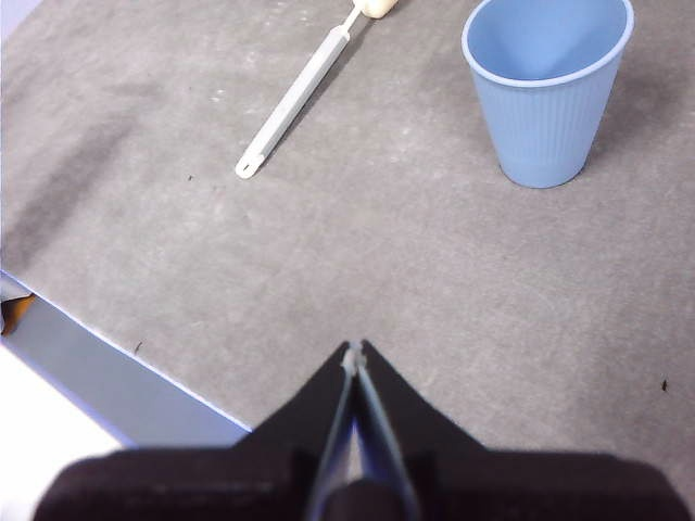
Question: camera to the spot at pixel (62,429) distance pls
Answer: 14 inches.

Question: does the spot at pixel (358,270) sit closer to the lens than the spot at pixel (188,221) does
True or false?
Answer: True.

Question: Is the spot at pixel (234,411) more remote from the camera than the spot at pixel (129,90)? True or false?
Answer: False.

